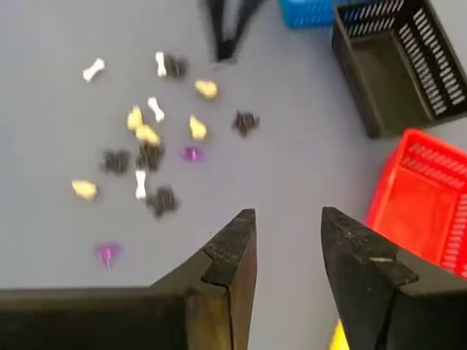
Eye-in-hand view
Left or right: which direction should I push the red basket at <438, 210> to widen its gap from the photo's centre line? -> Right
Suppose the red basket at <438, 210> gets bumped leftward in the photo. Does that move it toward the centre? -> Yes
